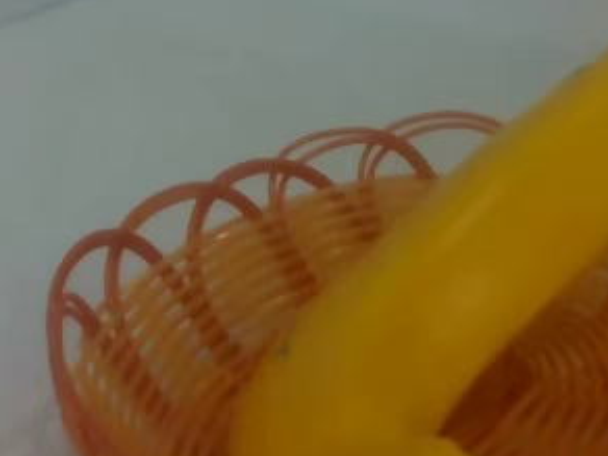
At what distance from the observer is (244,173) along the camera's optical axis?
1.009ft

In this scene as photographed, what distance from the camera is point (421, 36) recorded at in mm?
543

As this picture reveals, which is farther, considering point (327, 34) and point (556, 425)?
point (327, 34)

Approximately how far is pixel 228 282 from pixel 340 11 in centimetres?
29.9

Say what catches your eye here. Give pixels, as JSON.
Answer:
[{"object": "basket", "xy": [123, 444]}, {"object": "banana", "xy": [496, 257]}]

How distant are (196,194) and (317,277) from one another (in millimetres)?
37

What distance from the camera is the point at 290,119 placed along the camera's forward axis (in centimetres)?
46.1

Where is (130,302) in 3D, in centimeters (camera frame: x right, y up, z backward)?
(-3.7, -1.6, -26.9)

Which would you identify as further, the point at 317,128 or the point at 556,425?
the point at 317,128

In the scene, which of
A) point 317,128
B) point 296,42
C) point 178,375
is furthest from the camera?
point 296,42

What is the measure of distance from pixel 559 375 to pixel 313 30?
10.73 inches

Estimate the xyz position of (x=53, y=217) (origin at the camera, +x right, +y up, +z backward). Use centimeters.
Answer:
(-7.8, 0.3, -39.0)

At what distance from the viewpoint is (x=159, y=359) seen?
273mm

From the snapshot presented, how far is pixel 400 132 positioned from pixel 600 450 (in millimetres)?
191

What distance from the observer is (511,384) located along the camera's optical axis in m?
0.307

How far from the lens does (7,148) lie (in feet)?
1.427

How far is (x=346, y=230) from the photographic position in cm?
31.9

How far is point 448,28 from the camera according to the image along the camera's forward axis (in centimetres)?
55.1
